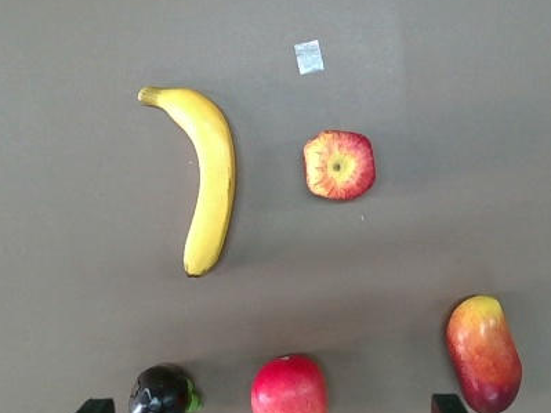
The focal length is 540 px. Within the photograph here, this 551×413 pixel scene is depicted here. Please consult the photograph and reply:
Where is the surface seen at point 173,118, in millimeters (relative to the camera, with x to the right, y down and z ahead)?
(-97, -84, 518)

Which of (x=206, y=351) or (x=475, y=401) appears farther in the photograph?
(x=206, y=351)

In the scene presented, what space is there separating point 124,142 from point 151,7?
0.441 feet

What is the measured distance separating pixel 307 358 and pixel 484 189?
0.253 meters

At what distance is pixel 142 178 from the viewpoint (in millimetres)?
551

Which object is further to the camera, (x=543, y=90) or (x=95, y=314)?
(x=95, y=314)

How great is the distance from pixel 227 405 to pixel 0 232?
29.8 cm

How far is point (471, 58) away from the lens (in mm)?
512

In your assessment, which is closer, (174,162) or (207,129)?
(207,129)

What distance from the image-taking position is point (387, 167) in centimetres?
53.3

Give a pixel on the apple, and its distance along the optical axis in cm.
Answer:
(337, 165), 47.3 cm

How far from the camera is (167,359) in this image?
576 millimetres

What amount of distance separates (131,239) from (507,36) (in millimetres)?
427

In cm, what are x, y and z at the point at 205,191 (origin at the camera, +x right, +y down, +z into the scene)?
(-6.6, -1.4, 51.6)

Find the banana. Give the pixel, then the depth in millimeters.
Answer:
(206, 177), 513 millimeters

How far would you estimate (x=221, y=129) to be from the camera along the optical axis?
0.511m

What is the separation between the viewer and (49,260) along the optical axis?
1.869 feet

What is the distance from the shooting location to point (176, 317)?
56.9 cm

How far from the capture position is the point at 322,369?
1.856 ft
